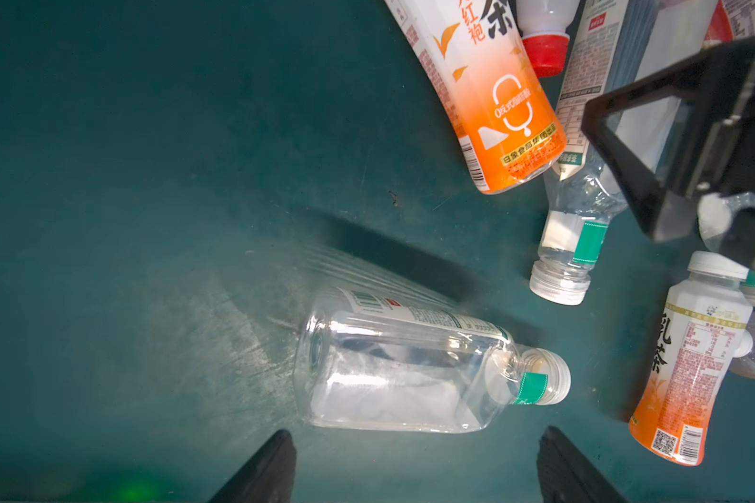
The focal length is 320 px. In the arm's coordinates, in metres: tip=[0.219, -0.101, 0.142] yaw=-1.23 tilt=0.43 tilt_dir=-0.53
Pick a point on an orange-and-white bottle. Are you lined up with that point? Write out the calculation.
Orange-and-white bottle: pixel (705, 336)
Spot straight below the gripper: (365, 332)
Offset right in the picture ≈ 0.302 m
Offset up in the picture ≈ -0.056 m
Picture right, in the arm's axes = (cos(yaw), sin(yaw)) = (cos(-1.23), sin(-1.23)) = (0.334, -0.942)
Picture up, in the arm's axes = (-sin(yaw), cos(yaw)) = (0.942, 0.334)
Move = offset right * picture right + offset up * picture up = 0.302 * (0.334, -0.942) + (-0.056) * (0.942, 0.334) = (0.048, -0.303) m
Goal = tip + move = (0.219, -0.101) + (0.048, -0.303) = (0.267, -0.404) m
Length of the move = sqrt(0.048^2 + (-0.303)^2) = 0.307 m
Lined up (within 0.02 m)? 0.307 >= 0.02, so no
